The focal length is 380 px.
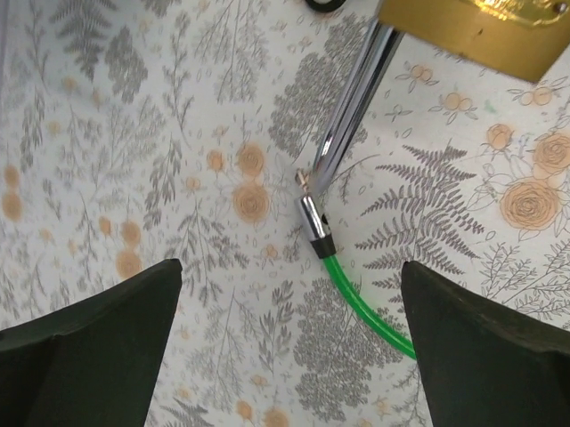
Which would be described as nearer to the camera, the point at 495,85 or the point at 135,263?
the point at 495,85

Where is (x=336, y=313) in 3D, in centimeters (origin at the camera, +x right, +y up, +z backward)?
(4.9, -9.5, -36.1)

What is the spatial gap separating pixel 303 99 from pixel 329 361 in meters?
0.25

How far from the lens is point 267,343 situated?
39.6 cm

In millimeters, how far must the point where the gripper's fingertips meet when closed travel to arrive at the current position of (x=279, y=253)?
225

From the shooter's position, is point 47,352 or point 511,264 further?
point 511,264

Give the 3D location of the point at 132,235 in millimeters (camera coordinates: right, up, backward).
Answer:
(-174, -25, -442)

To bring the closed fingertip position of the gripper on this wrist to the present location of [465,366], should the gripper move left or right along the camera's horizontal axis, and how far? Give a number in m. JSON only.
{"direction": "right", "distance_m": 0.042}

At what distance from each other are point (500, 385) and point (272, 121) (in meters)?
0.31

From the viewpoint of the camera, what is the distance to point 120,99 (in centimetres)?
41.6

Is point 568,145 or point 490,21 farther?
point 568,145

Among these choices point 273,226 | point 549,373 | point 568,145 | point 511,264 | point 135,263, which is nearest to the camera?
point 549,373

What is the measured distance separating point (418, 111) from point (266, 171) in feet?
0.47

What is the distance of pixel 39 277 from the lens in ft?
1.70

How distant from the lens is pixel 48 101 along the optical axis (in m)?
0.46

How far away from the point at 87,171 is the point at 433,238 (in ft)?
1.26

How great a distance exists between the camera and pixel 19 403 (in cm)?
6.4

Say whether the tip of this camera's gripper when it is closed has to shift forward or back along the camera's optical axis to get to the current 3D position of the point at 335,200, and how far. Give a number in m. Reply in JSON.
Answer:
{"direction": "forward", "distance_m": 0.194}

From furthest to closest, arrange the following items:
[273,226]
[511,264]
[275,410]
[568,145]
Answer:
[275,410]
[273,226]
[511,264]
[568,145]

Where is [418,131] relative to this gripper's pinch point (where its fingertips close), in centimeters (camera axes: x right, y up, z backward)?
(10.6, 8.7, -15.8)

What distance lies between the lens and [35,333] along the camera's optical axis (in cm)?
7.9

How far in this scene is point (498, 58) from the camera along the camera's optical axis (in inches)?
4.40

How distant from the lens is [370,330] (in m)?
0.35

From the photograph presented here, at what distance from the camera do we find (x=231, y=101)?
367 millimetres

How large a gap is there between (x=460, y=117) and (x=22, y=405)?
311 mm

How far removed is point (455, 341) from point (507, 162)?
0.24 metres

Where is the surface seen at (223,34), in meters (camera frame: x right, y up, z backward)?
(-0.057, 0.167, -0.358)
